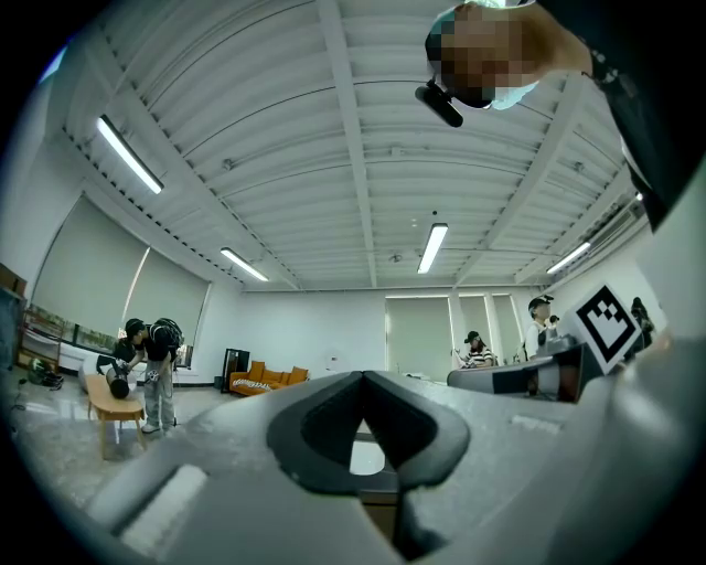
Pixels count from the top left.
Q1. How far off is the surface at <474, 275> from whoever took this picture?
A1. 3.20 m

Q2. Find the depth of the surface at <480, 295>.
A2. 3.36 m

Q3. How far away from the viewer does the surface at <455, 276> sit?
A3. 3.27 m

